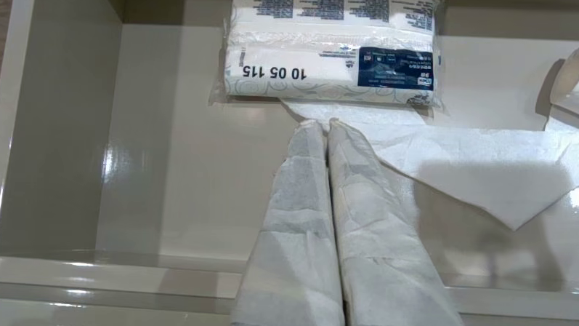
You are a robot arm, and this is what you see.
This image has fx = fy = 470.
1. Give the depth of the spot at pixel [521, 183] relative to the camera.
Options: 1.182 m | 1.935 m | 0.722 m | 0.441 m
0.441 m
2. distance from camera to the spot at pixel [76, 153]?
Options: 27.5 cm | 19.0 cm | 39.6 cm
39.6 cm
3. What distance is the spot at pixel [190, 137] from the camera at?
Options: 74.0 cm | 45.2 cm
45.2 cm
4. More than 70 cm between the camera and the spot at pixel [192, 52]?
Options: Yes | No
No
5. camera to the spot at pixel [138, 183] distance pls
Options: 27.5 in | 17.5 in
17.5 in
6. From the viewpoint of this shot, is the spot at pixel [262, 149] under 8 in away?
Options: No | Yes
No
